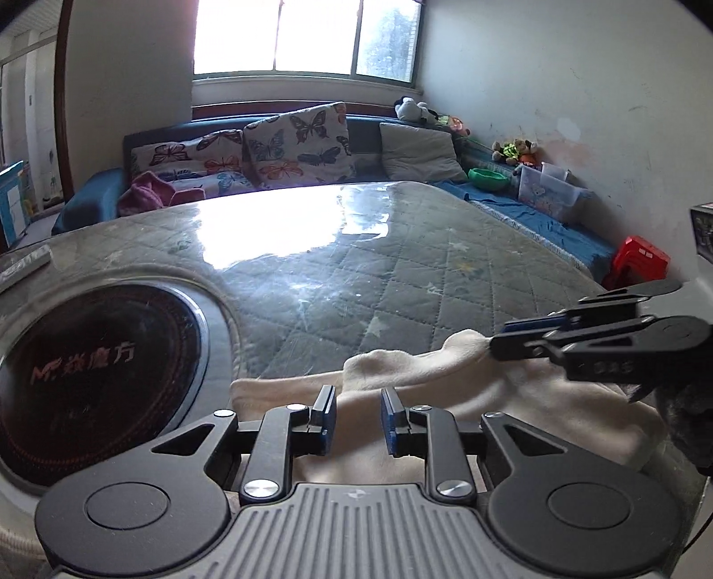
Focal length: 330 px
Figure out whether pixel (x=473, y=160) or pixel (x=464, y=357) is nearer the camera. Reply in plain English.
Looking at pixel (x=464, y=357) and pixel (x=473, y=160), the camera sits closer to pixel (x=464, y=357).
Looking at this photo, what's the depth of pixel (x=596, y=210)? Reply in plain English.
Pixel (x=596, y=210) appears at a camera distance of 62.4 inches.
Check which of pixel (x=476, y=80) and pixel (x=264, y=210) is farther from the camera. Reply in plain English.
Of the pair pixel (x=476, y=80) and pixel (x=264, y=210), the one farther out is pixel (x=476, y=80).
